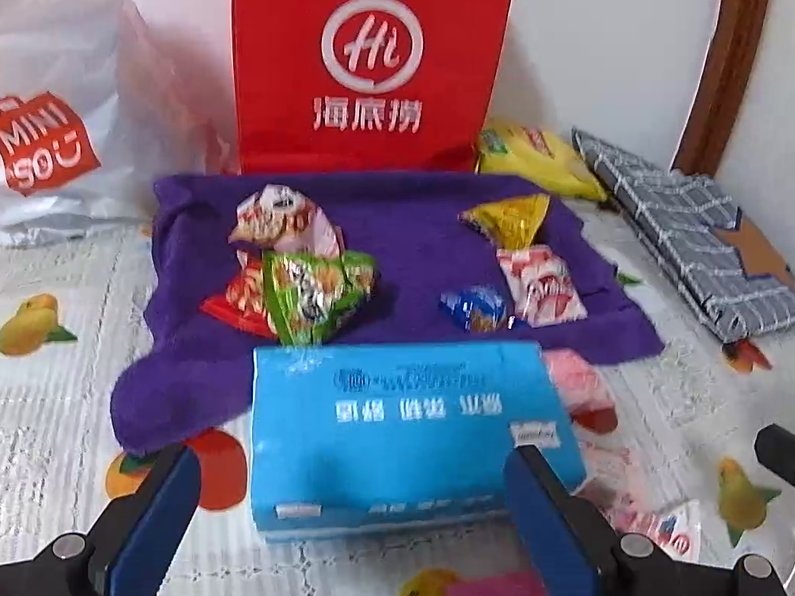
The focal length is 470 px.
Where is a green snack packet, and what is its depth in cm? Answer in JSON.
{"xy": [311, 295], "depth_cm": 28.4}
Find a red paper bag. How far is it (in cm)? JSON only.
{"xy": [370, 24], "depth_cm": 31.8}
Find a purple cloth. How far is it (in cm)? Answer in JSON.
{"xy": [395, 216], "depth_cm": 41.7}
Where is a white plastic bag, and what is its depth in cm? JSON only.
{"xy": [49, 114], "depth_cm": 27.5}
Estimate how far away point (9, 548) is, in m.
0.186
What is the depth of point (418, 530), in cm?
22.1
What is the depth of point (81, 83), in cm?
26.4
